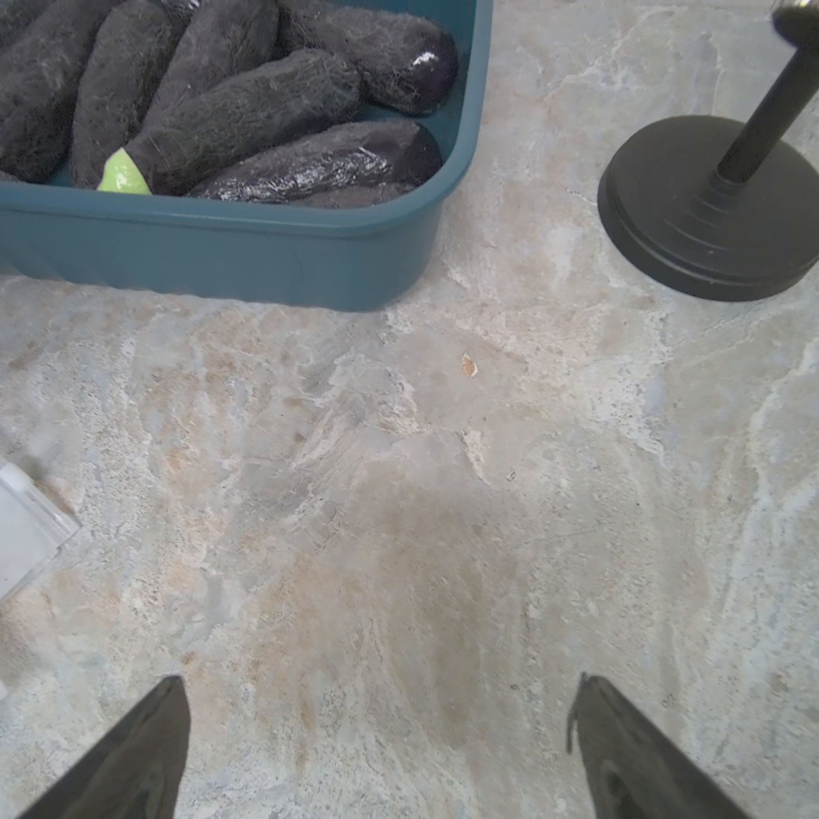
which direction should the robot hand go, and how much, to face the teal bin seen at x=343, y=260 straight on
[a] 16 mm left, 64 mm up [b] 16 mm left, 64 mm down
a
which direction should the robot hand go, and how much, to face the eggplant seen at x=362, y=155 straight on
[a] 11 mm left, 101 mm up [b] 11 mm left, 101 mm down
a
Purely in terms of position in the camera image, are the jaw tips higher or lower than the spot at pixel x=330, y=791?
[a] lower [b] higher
b
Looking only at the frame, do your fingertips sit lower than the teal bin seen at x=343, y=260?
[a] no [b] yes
b
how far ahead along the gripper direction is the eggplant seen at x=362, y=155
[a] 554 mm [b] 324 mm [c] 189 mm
c
